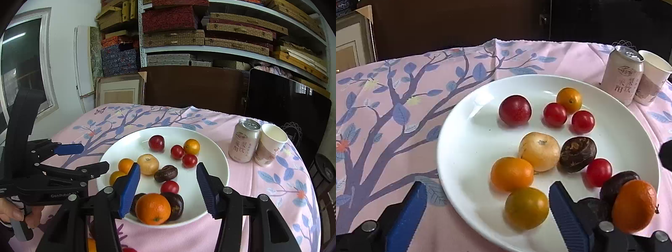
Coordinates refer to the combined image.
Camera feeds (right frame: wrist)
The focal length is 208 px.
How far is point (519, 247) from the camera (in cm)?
13.6
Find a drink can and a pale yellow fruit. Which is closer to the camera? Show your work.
Drink can: pixel (624, 74), depth ~ 25.8 cm
Pale yellow fruit: pixel (539, 148), depth ~ 19.7 cm
Comparison: 19.7 < 25.8
Closer: pale yellow fruit
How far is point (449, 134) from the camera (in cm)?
22.5
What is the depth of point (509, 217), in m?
0.16
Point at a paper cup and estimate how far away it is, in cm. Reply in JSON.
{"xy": [652, 77], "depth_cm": 25.4}
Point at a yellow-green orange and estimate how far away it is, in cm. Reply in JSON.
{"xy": [527, 208], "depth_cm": 15.4}
